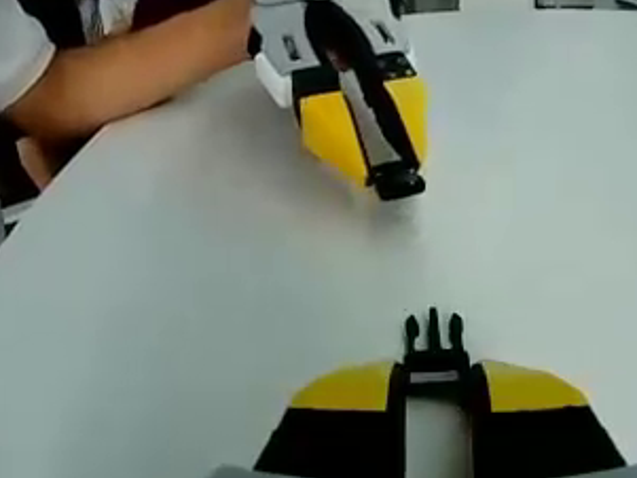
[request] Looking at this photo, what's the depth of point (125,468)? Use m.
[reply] 0.122 m
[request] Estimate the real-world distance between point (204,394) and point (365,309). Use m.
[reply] 0.065 m
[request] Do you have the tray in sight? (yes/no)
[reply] no
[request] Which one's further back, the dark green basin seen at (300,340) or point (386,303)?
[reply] I can't see the dark green basin here.
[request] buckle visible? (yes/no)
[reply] yes
